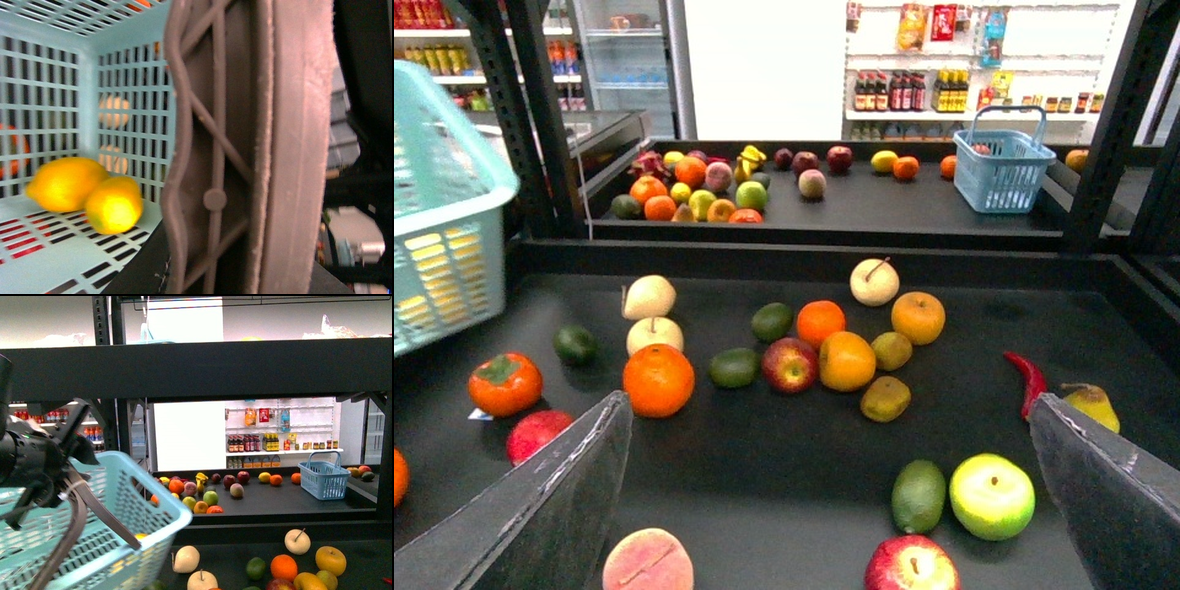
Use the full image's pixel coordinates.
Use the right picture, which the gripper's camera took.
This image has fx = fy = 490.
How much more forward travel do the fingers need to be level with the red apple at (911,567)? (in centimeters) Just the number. 17.8
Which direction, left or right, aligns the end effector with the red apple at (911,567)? right
